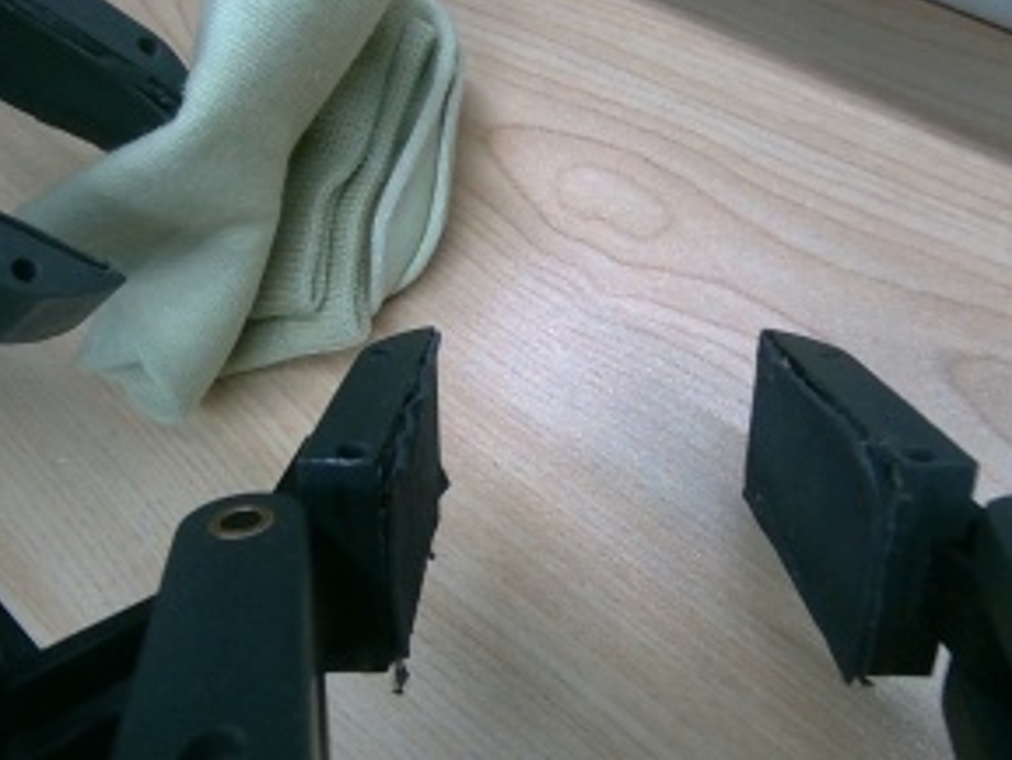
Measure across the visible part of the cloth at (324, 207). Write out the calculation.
Actual size ≈ 5.1 cm
Opposite edges: (179, 110), (417, 270)
Apparent size = √((417 − 179)² + (270 − 110)²) = 287 px
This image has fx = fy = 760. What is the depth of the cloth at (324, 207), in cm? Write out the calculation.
Depth = focal length × actual size ÷ apparent size = 760 × 5.1 ÷ 287 = 13.5 cm
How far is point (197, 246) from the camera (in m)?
0.13
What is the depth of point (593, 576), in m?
0.13
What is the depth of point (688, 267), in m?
0.14
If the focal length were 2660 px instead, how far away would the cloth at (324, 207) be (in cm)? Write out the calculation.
Depth = focal length × actual size ÷ apparent size = 2660 × 5.1 ÷ 287 = 47.3 cm
